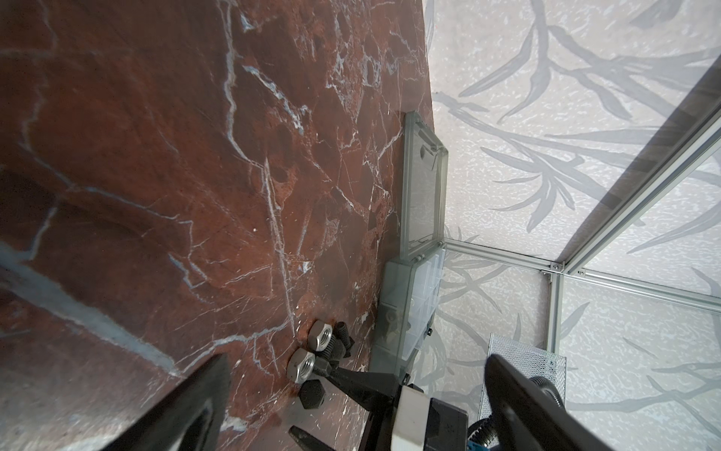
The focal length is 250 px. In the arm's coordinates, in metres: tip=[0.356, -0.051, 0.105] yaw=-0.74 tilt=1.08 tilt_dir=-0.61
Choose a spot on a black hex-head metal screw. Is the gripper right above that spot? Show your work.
Black hex-head metal screw: pixel (311, 395)
Spot straight below the gripper: (198, 295)
Offset right in the picture ≈ 0.069 m
Offset up in the picture ≈ -0.142 m
Picture right, in the arm's axes = (cos(yaw), sin(yaw)) = (cos(-0.74), sin(-0.74)) = (0.738, -0.674)
Picture up, in the arm's axes = (-sin(yaw), cos(yaw)) = (0.674, 0.738)
Move = offset right × picture right + offset up × picture up = 0.069 × (0.738, -0.674) + (-0.142) × (0.674, 0.738) = (-0.045, -0.151) m
Goal = tip + move = (0.356, -0.051) + (-0.045, -0.151) = (0.311, -0.202) m
Distance to move = √((-0.045)² + (-0.151)²) = 0.158 m
Lined up (within 0.02 m)? 0.158 ≥ 0.02, so no
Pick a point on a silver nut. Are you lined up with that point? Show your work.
Silver nut: pixel (301, 363)
Spot straight below the gripper: (198, 295)
Offset right in the picture ≈ 0.062 m
Offset up in the picture ≈ -0.100 m
Picture right, in the arm's axes = (cos(yaw), sin(yaw)) = (cos(-0.74), sin(-0.74)) = (0.738, -0.674)
Picture up, in the arm's axes = (-sin(yaw), cos(yaw)) = (0.674, 0.738)
Move = offset right × picture right + offset up × picture up = 0.062 × (0.738, -0.674) + (-0.100) × (0.674, 0.738) = (-0.022, -0.116) m
Goal = tip + move = (0.356, -0.051) + (-0.022, -0.116) = (0.334, -0.167) m
Distance to move = √((-0.022)² + (-0.116)²) = 0.118 m
Lined up (within 0.02 m)? 0.118 ≥ 0.02, so no
